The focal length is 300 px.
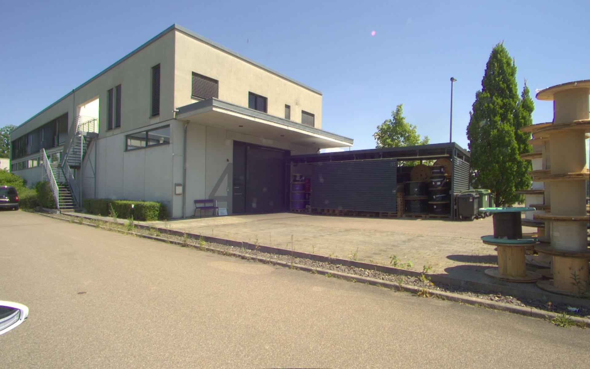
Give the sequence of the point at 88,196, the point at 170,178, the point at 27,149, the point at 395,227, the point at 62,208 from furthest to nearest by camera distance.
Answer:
the point at 27,149
the point at 88,196
the point at 62,208
the point at 170,178
the point at 395,227

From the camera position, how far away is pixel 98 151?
21375 millimetres

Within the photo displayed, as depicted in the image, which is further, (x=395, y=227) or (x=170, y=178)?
(x=170, y=178)

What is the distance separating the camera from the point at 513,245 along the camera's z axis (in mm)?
4808

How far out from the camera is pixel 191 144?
609 inches

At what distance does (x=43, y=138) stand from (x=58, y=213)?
67.4 feet

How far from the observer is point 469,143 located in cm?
1866

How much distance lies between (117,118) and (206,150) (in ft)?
26.2

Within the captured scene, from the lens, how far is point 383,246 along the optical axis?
7954 mm

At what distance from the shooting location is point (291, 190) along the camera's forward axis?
70.6 feet

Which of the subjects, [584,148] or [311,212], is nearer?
[584,148]

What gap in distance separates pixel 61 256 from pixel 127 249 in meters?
1.42

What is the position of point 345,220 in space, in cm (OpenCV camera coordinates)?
(253, 146, 1516)

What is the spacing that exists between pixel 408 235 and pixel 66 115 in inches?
1219

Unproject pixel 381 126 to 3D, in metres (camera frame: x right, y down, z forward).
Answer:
(7.02, -5.00, 24.56)

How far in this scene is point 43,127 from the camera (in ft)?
108

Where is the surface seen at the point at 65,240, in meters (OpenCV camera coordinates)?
(-7.43, 1.56, 9.75)

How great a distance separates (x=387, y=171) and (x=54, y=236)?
14.7 m

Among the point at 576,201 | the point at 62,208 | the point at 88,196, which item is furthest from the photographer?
the point at 88,196

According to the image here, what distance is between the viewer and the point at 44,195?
2178 centimetres

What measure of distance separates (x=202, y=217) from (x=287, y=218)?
14.5ft

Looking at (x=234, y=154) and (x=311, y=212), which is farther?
(x=311, y=212)

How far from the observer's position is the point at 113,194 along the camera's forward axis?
19.7m
